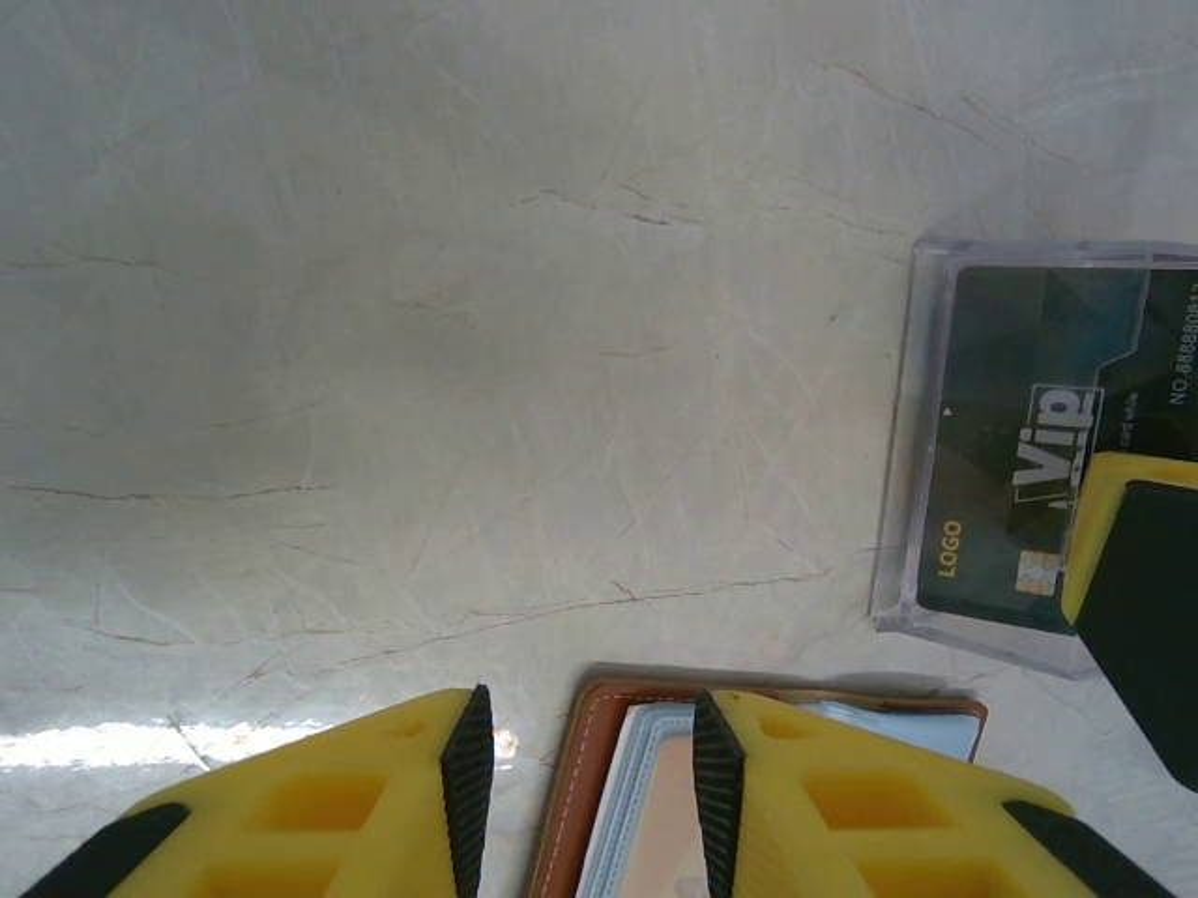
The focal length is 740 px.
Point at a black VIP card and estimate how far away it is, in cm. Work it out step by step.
Position in the image: (1071, 360)
Edges: (1043, 630), (1088, 268)
Apparent size = sqrt((1088 - 1043)^2 + (630 - 268)^2) = 365 px
Physical size ≈ 8.9 cm
Distance from the camera = focal length * physical size / apparent size = 740 * 8.9 / 365 = 18.0 cm
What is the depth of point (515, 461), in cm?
14.2
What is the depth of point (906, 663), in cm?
21.8
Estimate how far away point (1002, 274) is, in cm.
18.4
